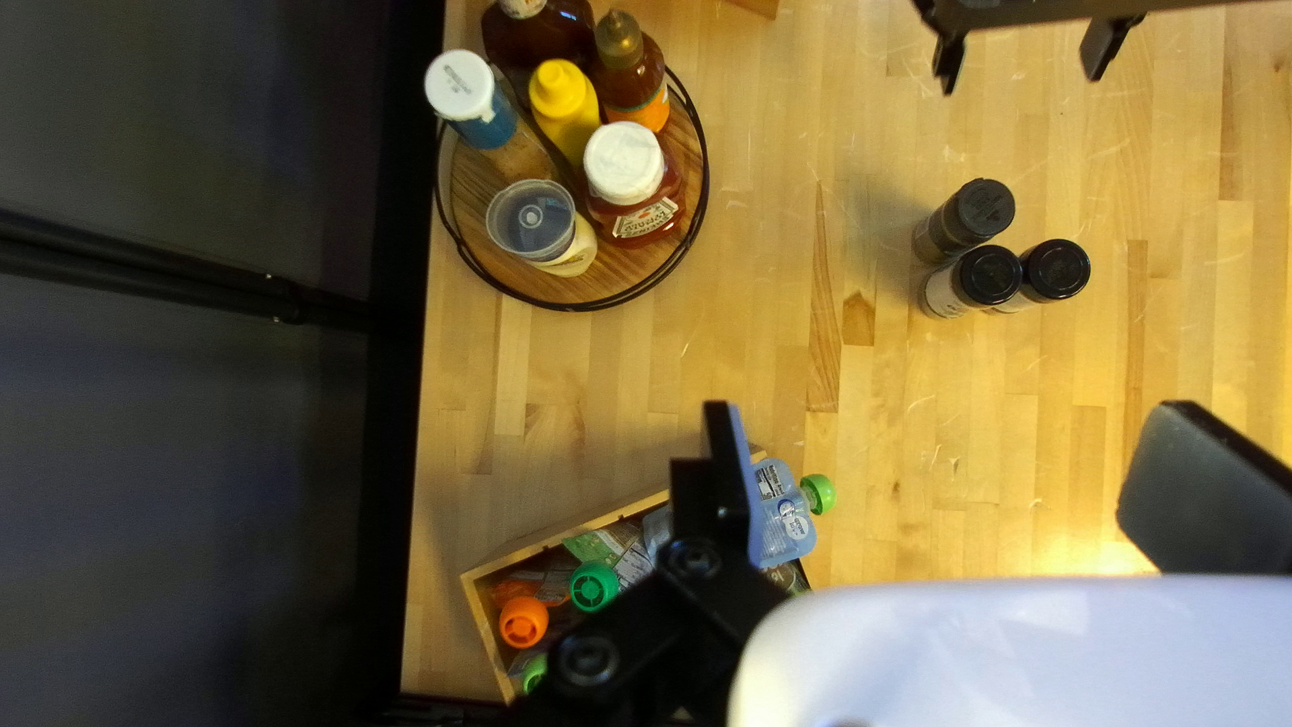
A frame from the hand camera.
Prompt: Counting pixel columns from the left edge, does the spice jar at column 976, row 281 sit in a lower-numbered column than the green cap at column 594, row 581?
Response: no

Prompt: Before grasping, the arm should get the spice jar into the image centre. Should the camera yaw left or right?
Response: right

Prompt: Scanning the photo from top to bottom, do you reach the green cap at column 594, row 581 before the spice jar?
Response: no

